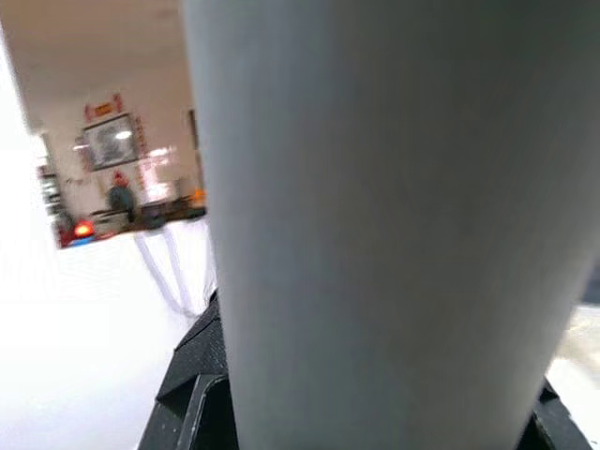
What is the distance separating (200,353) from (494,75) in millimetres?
66

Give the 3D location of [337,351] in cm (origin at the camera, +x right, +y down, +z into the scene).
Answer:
(0.5, 1.7, 5.0)

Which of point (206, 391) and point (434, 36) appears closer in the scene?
point (434, 36)

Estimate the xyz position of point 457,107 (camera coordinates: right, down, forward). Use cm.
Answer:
(1.9, -1.4, 4.5)

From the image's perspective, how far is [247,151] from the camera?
4.7 centimetres

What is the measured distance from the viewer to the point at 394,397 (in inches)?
2.05

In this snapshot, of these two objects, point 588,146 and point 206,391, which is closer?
point 588,146

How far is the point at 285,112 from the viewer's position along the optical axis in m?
0.047

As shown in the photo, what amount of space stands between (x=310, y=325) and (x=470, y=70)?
0.121ft

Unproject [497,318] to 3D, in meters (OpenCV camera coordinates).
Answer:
(0.026, 0.013, 0.049)

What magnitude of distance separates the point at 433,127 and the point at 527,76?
0.012 metres

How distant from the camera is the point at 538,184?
4.5cm

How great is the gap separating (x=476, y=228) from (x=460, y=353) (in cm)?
1.7

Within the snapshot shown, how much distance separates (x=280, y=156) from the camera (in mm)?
47

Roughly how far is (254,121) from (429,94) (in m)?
0.022

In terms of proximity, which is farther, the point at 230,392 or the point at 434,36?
the point at 230,392

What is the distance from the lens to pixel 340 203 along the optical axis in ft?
0.154

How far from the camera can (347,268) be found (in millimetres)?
47

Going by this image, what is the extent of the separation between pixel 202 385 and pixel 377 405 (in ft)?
0.099

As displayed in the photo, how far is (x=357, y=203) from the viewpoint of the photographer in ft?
0.154

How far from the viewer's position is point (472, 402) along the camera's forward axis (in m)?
0.054
